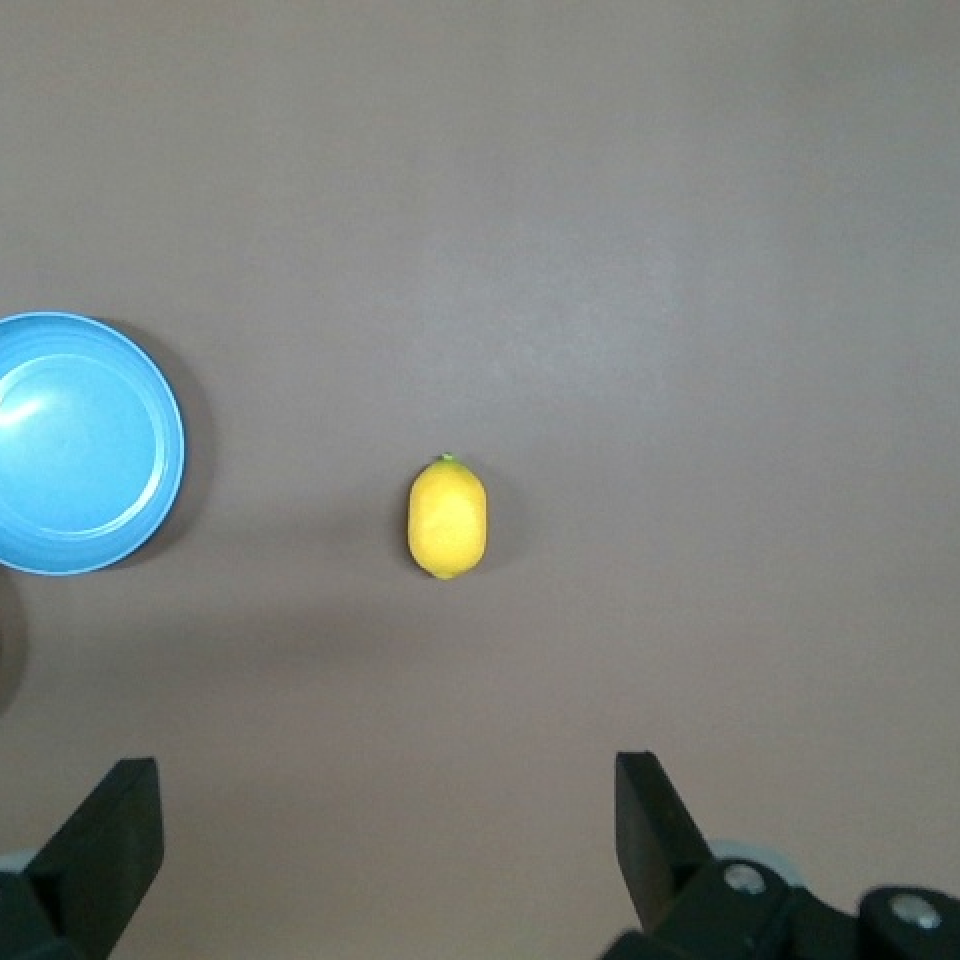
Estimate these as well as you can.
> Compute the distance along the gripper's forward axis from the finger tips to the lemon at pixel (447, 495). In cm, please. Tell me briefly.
39.8 centimeters in the pointing direction.
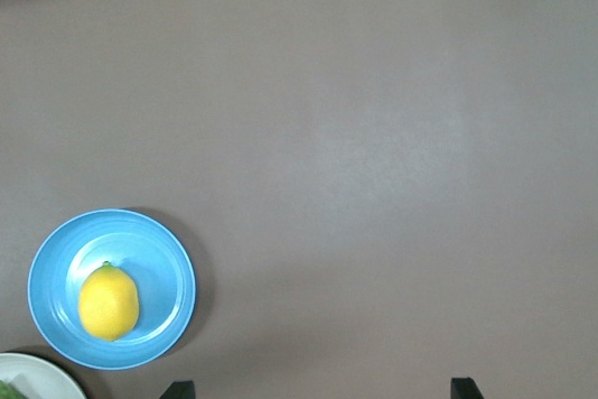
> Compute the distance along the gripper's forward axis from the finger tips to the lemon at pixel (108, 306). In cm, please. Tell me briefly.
32.1 centimeters in the pointing direction.
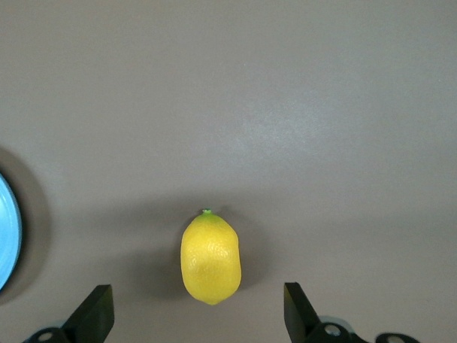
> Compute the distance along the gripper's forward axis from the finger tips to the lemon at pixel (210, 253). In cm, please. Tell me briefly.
9.9 centimeters in the pointing direction.
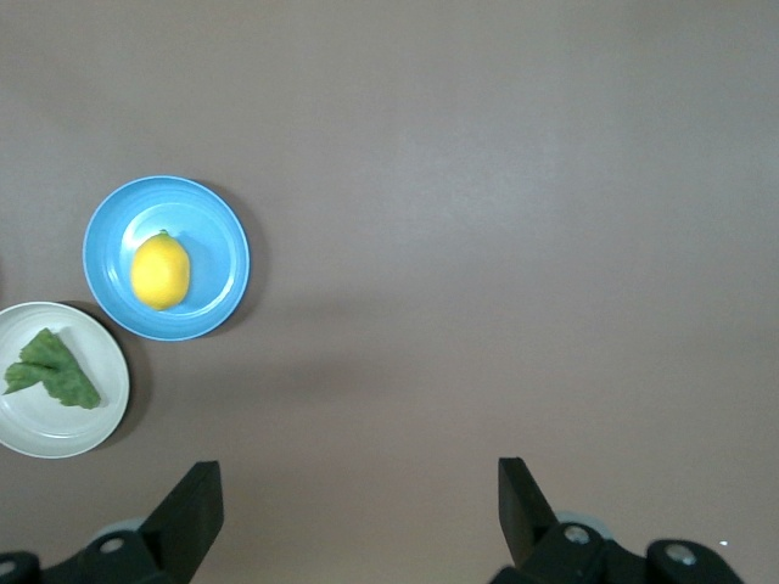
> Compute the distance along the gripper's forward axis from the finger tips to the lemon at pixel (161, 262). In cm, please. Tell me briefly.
36.9 centimeters in the pointing direction.
